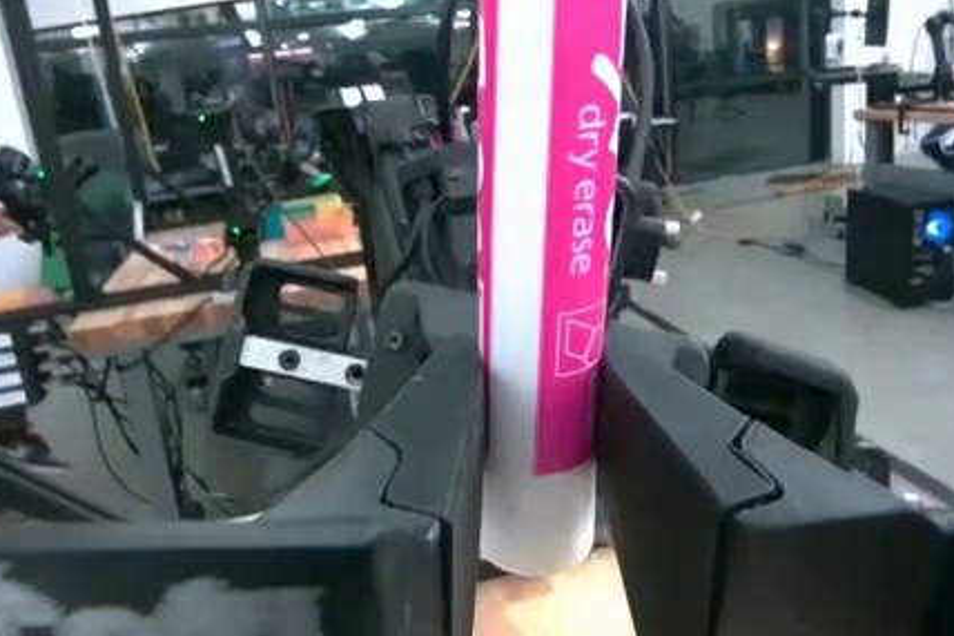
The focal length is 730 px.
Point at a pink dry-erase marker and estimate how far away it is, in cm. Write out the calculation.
Pixel: (549, 186)
Opposite edges: (478, 211), (611, 215)
Apparent size = √((611 - 478)² + (215 - 211)²) = 133 px
Real size ≈ 1.5 cm
Distance from the camera = focal length · real size / apparent size = 730 · 1.5 / 133 = 8.2 cm
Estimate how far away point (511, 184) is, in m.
0.082
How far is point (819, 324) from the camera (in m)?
3.188
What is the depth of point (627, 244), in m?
0.237
